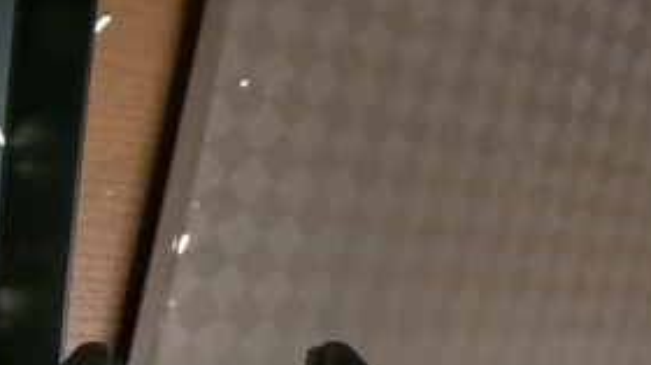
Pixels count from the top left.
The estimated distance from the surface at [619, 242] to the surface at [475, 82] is 0.116 m.
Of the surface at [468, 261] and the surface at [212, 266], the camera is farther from the surface at [468, 261].
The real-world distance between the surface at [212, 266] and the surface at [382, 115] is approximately 0.079 m.
